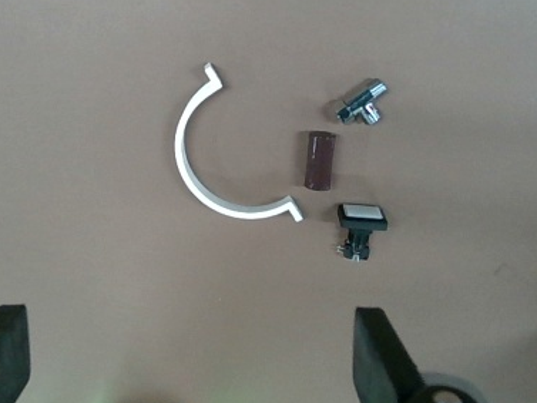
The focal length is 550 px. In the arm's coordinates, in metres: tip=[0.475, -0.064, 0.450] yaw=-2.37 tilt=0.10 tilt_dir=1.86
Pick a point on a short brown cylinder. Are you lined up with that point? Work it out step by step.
Short brown cylinder: at (321, 151)
Spot straight below the gripper: (234, 114)
Error right in the image ≈ 0.092 m
Error up in the image ≈ -0.038 m
Image right, in the arm's axes = (cos(yaw), sin(yaw)) = (cos(-2.37), sin(-2.37)) = (-0.717, -0.697)
Image up, in the arm's axes = (-sin(yaw), cos(yaw)) = (0.697, -0.717)
Move = error right × image right + error up × image up = 0.092 × (-0.717, -0.697) + (-0.038) × (0.697, -0.717) = (-0.092, -0.037) m
Goal = tip + move = (0.475, -0.064) + (-0.092, -0.037) = (0.383, -0.101) m
Length of the move = √((-0.092)² + (-0.037)²) = 0.099 m
Lined up (within 0.02 m)? 0.099 ≥ 0.02, so no
